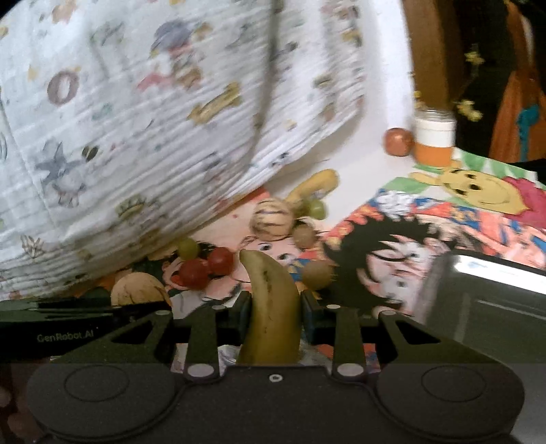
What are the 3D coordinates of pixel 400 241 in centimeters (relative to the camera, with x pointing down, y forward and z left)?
(0.7, 26.4, -14.0)

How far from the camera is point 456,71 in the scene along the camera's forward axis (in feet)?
1.285

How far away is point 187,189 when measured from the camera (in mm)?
278

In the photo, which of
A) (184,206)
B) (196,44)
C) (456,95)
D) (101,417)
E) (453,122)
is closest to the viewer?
(101,417)

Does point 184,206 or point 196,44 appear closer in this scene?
point 196,44

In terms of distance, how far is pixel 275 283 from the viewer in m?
0.133

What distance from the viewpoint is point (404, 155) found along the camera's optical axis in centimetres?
47.1

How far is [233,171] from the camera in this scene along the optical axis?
31.1cm

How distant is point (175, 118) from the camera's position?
234 millimetres

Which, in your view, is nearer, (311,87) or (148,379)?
(148,379)

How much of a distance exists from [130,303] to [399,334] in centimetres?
18.0

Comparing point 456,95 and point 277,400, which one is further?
point 456,95

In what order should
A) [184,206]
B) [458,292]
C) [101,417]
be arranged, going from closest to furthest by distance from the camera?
[101,417]
[458,292]
[184,206]

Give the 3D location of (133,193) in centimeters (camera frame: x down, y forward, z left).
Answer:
(-4.4, 23.8, 15.0)

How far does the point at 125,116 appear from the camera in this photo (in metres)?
0.200

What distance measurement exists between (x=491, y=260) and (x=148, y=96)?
0.387 m

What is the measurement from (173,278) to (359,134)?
433 mm

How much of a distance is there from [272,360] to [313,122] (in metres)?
0.332

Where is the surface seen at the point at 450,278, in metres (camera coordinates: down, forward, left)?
(0.040, 0.200, -0.166)

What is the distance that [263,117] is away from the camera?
314mm

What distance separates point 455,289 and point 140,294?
271 millimetres

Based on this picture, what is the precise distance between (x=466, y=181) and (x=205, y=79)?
439mm

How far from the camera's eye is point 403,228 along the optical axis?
0.928ft
